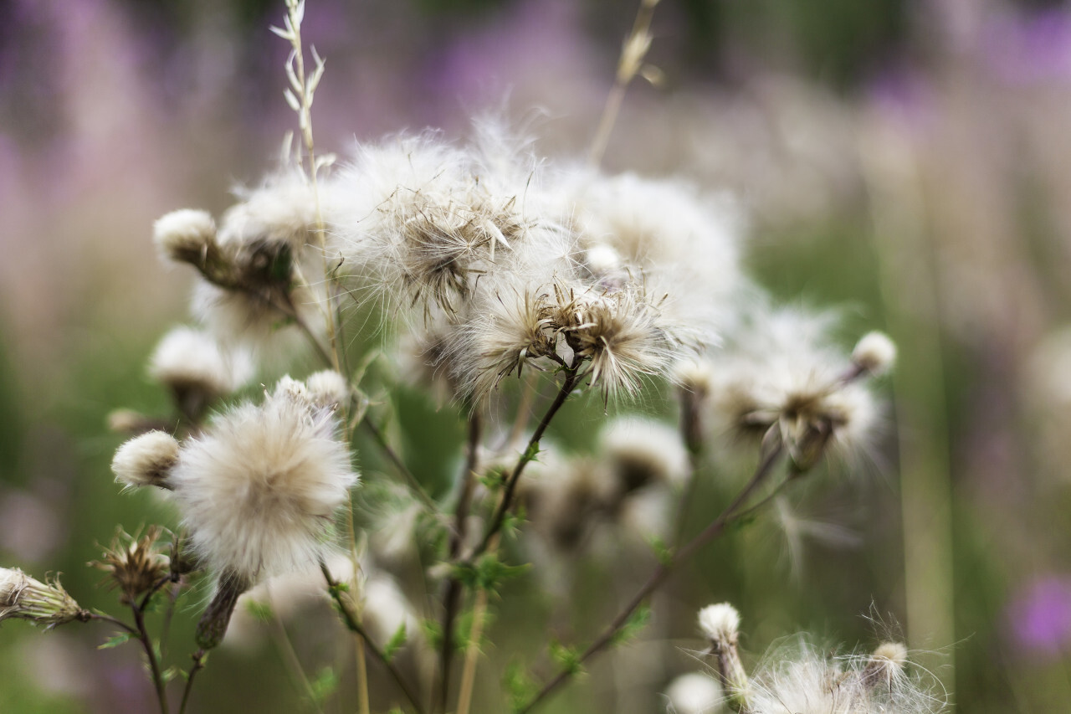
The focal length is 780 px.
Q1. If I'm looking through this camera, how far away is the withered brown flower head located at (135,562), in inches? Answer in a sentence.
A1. From the lens, the withered brown flower head located at (135,562) is about 5.0 in away.

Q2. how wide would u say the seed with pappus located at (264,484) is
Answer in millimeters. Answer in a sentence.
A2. The physical width of the seed with pappus located at (264,484) comes out to 30 mm.

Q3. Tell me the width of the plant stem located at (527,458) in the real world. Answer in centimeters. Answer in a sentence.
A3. In reality, the plant stem located at (527,458) is 0.2 cm wide.

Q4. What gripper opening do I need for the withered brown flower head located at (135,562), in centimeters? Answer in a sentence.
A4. The true width of the withered brown flower head located at (135,562) is 1.3 cm.

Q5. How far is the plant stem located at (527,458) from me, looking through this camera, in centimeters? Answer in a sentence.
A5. The plant stem located at (527,458) is at a depth of 12.9 cm.

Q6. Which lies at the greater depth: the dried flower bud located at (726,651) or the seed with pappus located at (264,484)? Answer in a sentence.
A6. Comparing the seed with pappus located at (264,484) and the dried flower bud located at (726,651), the more distant object is the dried flower bud.

